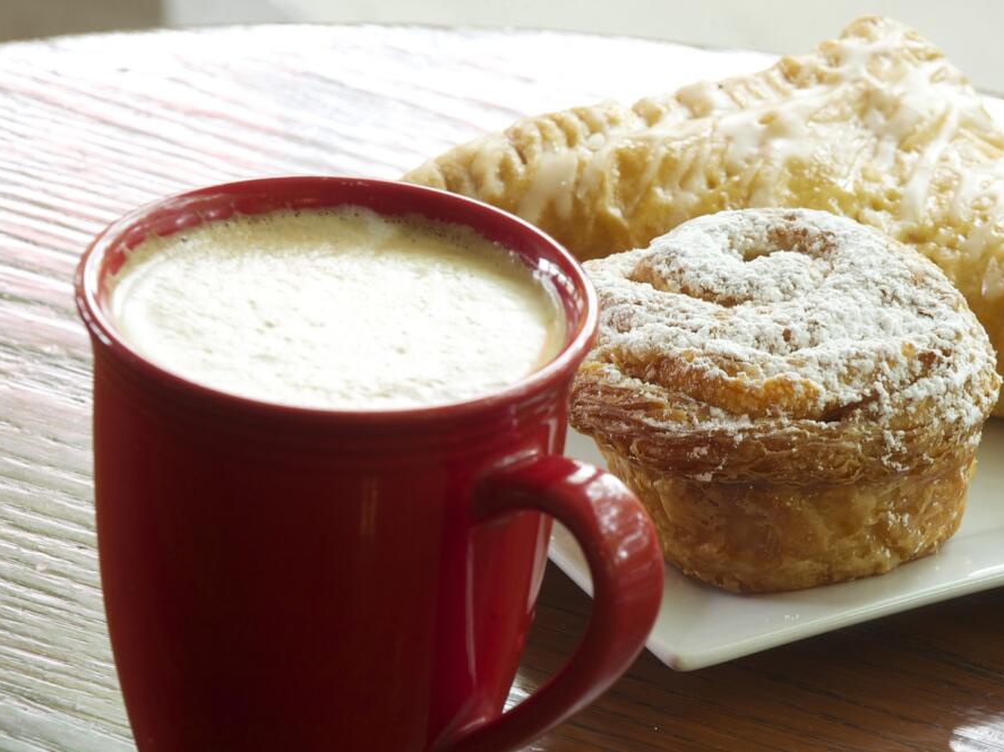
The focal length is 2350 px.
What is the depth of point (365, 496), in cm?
36.0
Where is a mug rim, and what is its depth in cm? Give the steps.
Pixel: (340, 196)
Edges: (82, 262), (598, 308)
Size in pixels = sqrt((598 - 82)^2 + (308 - 262)^2) = 518 px
True size: about 8.8 cm
Distance = focal length * true size / size in pixels = 2350 * 8.8 / 518 = 39.9 cm
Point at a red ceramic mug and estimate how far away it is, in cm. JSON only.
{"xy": [341, 572], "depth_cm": 36.5}
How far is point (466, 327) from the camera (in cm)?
39.6
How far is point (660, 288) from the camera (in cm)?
52.1
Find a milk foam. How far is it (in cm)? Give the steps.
Pixel: (336, 308)
Edges: (111, 295), (560, 320)
Size in pixels = sqrt((560 - 111)^2 + (320 - 295)^2) = 450 px
True size: about 7.5 cm
Distance = focal length * true size / size in pixels = 2350 * 7.5 / 450 = 39.2 cm
